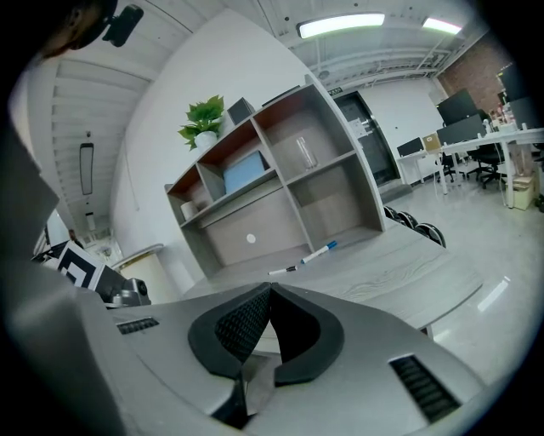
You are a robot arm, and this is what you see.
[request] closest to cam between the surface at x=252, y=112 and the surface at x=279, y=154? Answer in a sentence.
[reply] Of the two, the surface at x=252, y=112 and the surface at x=279, y=154, the one nearest the camera is the surface at x=252, y=112.
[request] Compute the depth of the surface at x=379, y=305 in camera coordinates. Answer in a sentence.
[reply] The surface at x=379, y=305 lies at roughly 155 mm from the camera.
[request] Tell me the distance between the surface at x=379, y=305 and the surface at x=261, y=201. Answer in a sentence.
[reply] Measured point to point, the surface at x=379, y=305 and the surface at x=261, y=201 are 545 mm apart.
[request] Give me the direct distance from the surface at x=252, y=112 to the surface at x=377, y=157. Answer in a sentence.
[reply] Measured in 3D, the distance from the surface at x=252, y=112 to the surface at x=377, y=157 is 3235 mm.
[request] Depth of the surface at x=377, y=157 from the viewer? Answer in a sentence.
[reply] From the look of it, the surface at x=377, y=157 is 2261 mm from the camera.
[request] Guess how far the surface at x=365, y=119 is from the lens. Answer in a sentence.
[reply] Seen from the camera, the surface at x=365, y=119 lies at a depth of 2109 mm.
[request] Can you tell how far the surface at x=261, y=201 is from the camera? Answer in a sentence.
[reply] The surface at x=261, y=201 lies at roughly 593 mm from the camera.
